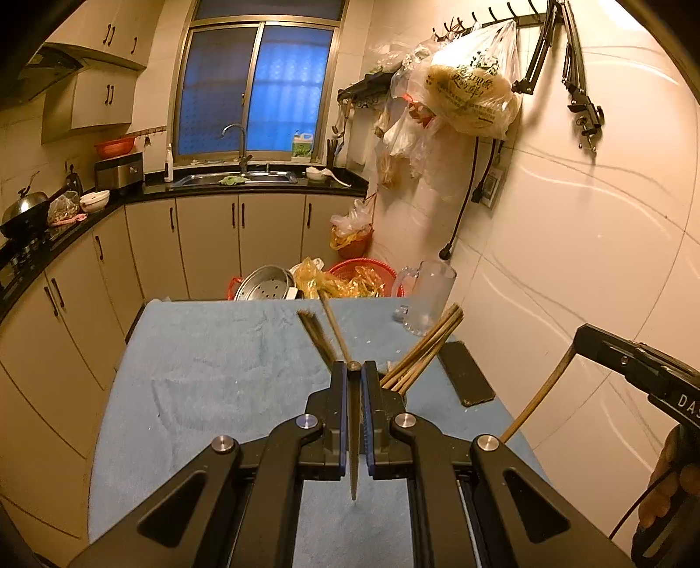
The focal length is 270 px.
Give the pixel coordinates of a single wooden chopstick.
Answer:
[354, 459]

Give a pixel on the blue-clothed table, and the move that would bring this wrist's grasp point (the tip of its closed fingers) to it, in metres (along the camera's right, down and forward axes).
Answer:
[210,376], offset (-0.228, 0.091, 0.256)

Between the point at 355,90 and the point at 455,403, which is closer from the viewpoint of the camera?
the point at 455,403

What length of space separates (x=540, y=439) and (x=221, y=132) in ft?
7.557

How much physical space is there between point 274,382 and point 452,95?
661 millimetres

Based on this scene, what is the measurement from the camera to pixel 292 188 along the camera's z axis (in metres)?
1.308

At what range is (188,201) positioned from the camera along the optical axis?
1166 mm

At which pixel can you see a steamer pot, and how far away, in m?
(262, 285), 0.946 m

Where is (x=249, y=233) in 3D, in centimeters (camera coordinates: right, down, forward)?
(-55.6, -36.8, 138.4)

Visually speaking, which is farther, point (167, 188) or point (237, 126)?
point (237, 126)

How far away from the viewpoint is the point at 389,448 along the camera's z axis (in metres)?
0.070

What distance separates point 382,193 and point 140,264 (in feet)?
4.808

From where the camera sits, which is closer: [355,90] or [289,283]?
[289,283]

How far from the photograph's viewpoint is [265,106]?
4.908ft

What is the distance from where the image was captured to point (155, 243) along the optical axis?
1.229 meters

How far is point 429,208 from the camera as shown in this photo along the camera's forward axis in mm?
853

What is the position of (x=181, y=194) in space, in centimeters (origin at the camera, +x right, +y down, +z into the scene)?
(-88.7, -55.8, 113.4)

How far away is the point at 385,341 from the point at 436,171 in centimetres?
46.9

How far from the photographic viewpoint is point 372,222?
4.430 ft

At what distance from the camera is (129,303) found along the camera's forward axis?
1.203m
